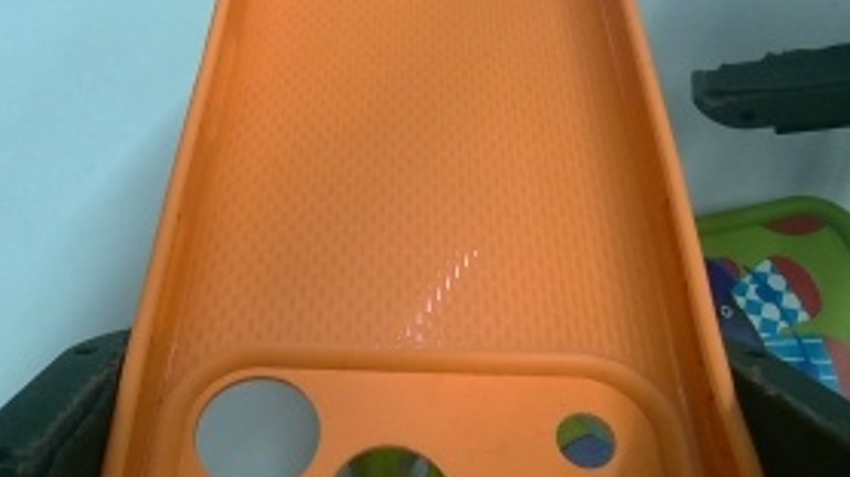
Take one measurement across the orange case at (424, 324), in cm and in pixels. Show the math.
Physical span: about 7.5 cm
Opposite edges: (136, 324), (713, 324)
Span in pixels = 713 - 136 = 577 px
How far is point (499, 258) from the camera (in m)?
0.098
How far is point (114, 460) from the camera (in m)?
0.079
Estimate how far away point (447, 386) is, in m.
0.088
